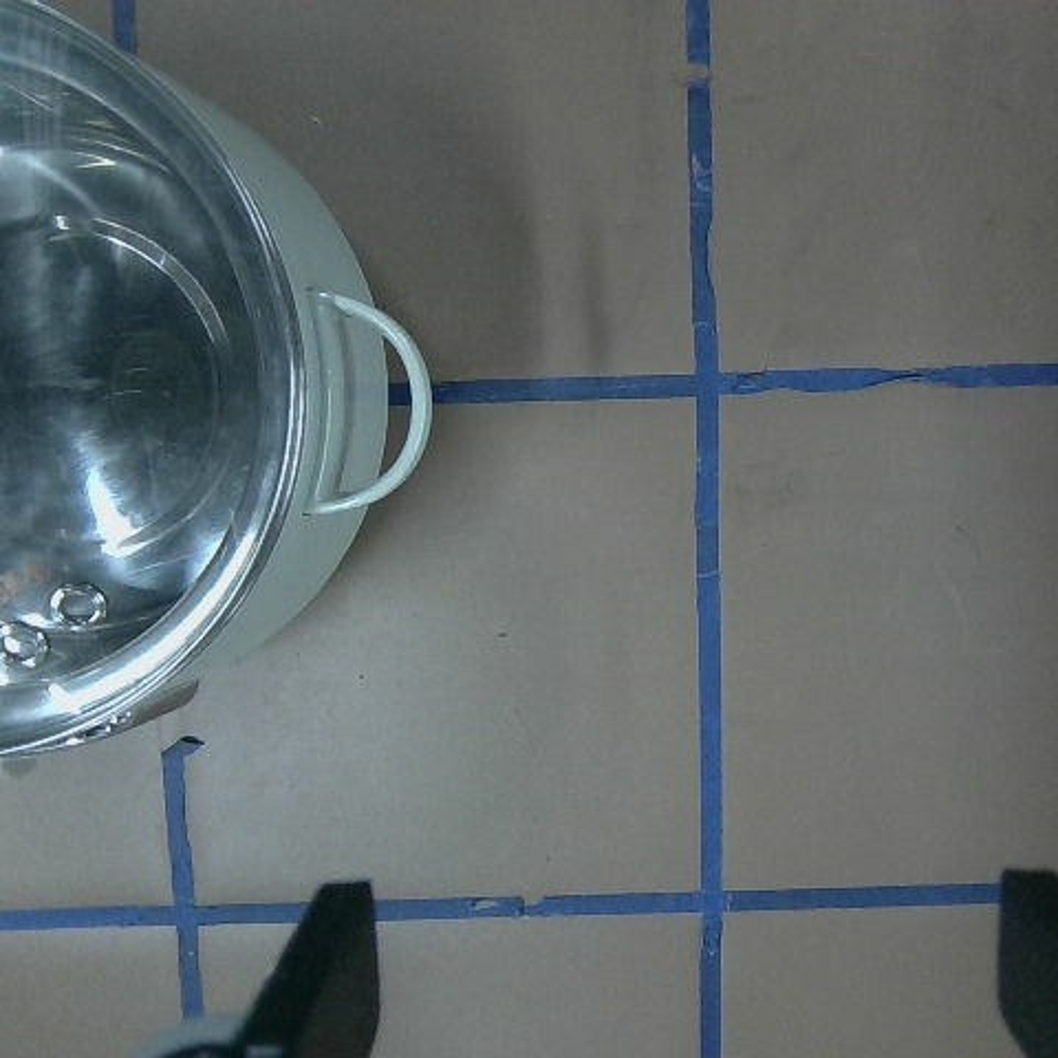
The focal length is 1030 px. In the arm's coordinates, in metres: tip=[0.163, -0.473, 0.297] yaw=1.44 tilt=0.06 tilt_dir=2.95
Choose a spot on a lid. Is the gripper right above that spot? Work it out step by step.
Lid: pixel (95, 373)
Going straight down, the gripper lands at: (631, 622)
Gap right in the image ≈ -0.215 m
Gap up in the image ≈ 0.113 m
Image right, in the arm's axes = (cos(yaw), sin(yaw)) = (cos(1.44), sin(1.44)) = (0.130, 0.991)
Image up, in the arm's axes = (-sin(yaw), cos(yaw)) = (-0.991, 0.130)
Move = gap right × image right + gap up × image up = -0.215 × (0.130, 0.991) + 0.113 × (-0.991, 0.130) = (-0.140, -0.198) m
New position = tip + move = (0.163, -0.473) + (-0.140, -0.198) = (0.023, -0.671) m
Length of the move = √((-0.140)² + (-0.198)²) = 0.242 m
Lined up (within 0.02 m)? 0.242 ≥ 0.02, so no
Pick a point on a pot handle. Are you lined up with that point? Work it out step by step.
Pot handle: pixel (419, 406)
Going straight down, the gripper lands at: (631, 622)
Gap right in the image ≈ -0.069 m
Gap up in the image ≈ 0.091 m
Image right, in the arm's axes = (cos(yaw), sin(yaw)) = (cos(1.44), sin(1.44)) = (0.130, 0.991)
Image up, in the arm's axes = (-sin(yaw), cos(yaw)) = (-0.991, 0.130)
Move = gap right × image right + gap up × image up = -0.069 × (0.130, 0.991) + 0.091 × (-0.991, 0.130) = (-0.099, -0.057) m
New position = tip + move = (0.163, -0.473) + (-0.099, -0.057) = (0.064, -0.530) m
Length of the move = √((-0.099)² + (-0.057)²) = 0.114 m
Lined up (within 0.02 m)? 0.114 ≥ 0.02, so no
